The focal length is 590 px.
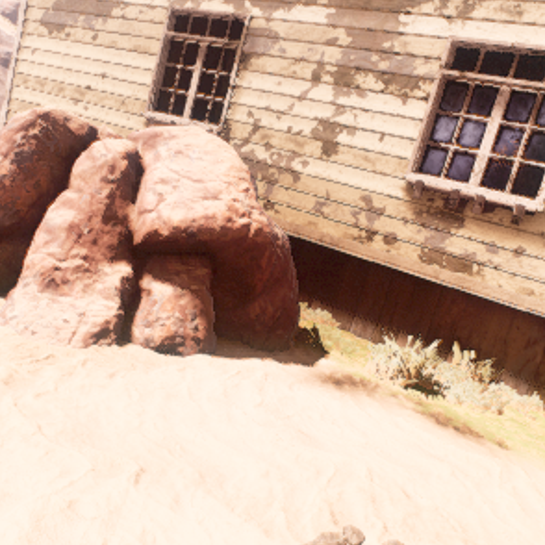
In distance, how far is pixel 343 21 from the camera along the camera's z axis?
691 cm

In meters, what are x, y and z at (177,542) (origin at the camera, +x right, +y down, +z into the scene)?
(-0.39, 1.09, 2.36)

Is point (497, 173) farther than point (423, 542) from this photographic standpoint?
Yes

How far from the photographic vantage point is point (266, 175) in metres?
7.45

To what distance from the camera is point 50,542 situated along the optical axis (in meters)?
2.19

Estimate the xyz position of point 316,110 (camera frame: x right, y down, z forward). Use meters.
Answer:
(0.51, -1.91, 7.10)

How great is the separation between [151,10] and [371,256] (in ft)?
16.0

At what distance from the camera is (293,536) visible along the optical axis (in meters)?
2.63

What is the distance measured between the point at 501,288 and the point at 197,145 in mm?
3280

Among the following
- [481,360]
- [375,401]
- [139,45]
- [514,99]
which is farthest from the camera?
[514,99]

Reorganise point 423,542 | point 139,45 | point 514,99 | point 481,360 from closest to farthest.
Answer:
point 423,542 < point 481,360 < point 139,45 < point 514,99

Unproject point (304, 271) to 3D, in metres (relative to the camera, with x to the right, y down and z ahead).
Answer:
(0.39, 0.00, 7.28)

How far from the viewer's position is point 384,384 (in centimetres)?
531

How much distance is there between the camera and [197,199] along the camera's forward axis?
198 inches

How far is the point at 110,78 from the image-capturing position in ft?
29.2

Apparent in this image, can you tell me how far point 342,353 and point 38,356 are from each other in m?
3.00

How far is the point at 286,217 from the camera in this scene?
7.29 meters

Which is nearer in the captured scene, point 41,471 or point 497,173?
point 41,471

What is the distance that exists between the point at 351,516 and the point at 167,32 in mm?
7192

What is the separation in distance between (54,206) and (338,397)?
2767mm

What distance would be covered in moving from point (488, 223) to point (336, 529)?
4.16 metres

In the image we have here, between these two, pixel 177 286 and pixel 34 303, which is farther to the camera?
pixel 177 286

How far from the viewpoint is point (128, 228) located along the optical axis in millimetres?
4958
